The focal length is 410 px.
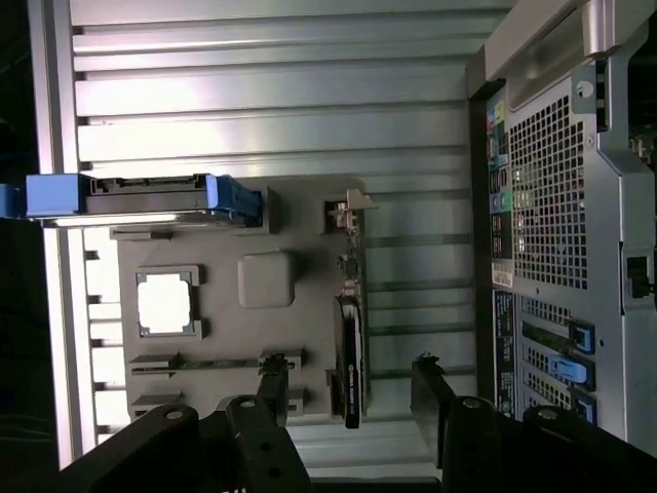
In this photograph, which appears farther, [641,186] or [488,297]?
[488,297]

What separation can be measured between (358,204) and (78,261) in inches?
10.85

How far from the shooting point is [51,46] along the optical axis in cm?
35.7

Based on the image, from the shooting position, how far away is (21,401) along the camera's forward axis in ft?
3.991

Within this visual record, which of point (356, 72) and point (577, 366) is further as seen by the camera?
point (356, 72)

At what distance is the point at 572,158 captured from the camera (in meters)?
0.225

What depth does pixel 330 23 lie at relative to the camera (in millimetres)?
351

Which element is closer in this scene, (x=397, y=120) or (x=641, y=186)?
(x=641, y=186)

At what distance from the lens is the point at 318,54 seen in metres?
0.353

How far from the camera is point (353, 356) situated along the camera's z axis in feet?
0.920

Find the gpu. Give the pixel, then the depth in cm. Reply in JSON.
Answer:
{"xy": [349, 339], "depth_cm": 28.0}

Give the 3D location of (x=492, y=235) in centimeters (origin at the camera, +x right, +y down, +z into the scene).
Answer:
(13.8, -1.3, 33.7)

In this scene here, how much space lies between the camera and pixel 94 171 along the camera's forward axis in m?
0.360

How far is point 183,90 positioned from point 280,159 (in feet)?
0.348

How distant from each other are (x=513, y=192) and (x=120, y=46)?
35.5cm

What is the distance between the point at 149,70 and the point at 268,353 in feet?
0.890

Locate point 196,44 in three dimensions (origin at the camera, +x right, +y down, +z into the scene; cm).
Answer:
(-11.6, -18.3, 35.4)

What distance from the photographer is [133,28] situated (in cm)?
35.5
